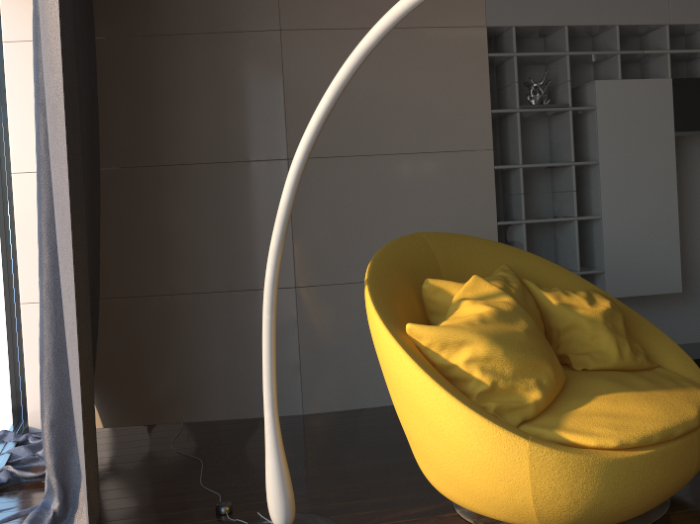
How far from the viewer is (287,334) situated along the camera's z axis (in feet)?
15.7

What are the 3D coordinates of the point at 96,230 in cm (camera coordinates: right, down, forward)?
(-126, -16, 446)

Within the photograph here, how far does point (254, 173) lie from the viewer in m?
4.73

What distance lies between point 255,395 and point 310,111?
1.57 meters

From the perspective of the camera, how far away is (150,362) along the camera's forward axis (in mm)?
4822

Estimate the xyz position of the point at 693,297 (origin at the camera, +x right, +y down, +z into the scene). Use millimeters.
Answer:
(2225, 230, 5508)

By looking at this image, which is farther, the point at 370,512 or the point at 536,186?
the point at 536,186

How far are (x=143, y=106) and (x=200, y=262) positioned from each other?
0.89 metres

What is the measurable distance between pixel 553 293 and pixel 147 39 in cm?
263

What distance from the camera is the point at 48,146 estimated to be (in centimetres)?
312

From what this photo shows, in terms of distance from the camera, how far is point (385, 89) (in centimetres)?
477

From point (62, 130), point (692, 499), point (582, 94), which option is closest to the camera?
point (62, 130)

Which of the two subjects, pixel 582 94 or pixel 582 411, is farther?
pixel 582 94

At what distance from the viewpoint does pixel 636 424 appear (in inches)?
107

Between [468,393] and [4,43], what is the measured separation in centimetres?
334

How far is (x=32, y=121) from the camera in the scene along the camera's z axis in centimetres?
475

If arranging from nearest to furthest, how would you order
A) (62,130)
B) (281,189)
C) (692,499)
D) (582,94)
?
(62,130) → (692,499) → (281,189) → (582,94)

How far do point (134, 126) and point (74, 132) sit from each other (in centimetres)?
171

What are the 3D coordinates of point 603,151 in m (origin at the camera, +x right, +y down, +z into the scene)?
(1.48, -0.64, 4.97)

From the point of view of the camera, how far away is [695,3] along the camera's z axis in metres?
4.99

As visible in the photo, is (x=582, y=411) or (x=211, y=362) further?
(x=211, y=362)

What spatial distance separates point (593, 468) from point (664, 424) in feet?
1.18

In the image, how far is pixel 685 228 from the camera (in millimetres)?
5474
